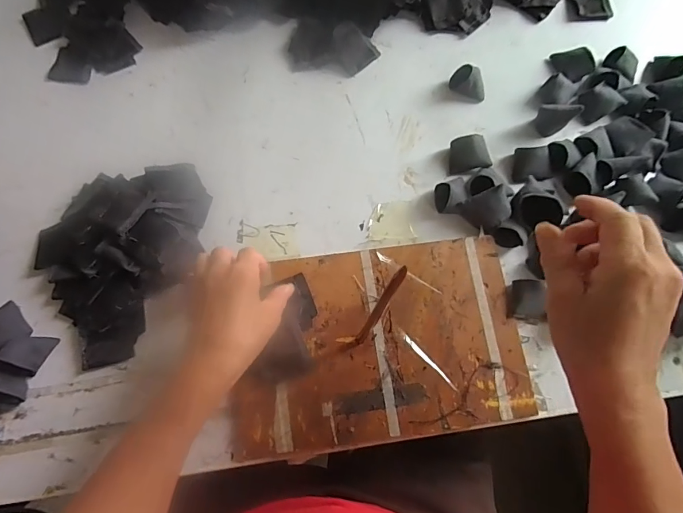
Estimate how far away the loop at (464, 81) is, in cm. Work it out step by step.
Endpoints: (468, 63), (468, 101)
Actual span ≈ 4.4 cm
Span in pixels = 101 − 63 = 38 px
Focal length ≈ 400 px
Depth = focal length × actual span ÷ span in pixels = 400 × 4.4 ÷ 38 = 46.3 cm
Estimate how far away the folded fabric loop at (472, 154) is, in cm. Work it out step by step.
Endpoints: (447, 160), (492, 160)
Actual span ≈ 4.9 cm
Span in pixels = 492 − 447 = 45 px
Depth = focal length × actual span ÷ span in pixels = 400 × 4.9 ÷ 45 = 43.6 cm
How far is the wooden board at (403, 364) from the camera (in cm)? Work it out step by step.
Endpoints: (231, 398), (522, 346)
Actual span ≈ 28.4 cm
Span in pixels = √((522 − 231)² + (398 − 346)²) = 296 px
Depth = focal length × actual span ÷ span in pixels = 400 × 28.4 ÷ 296 = 38.4 cm
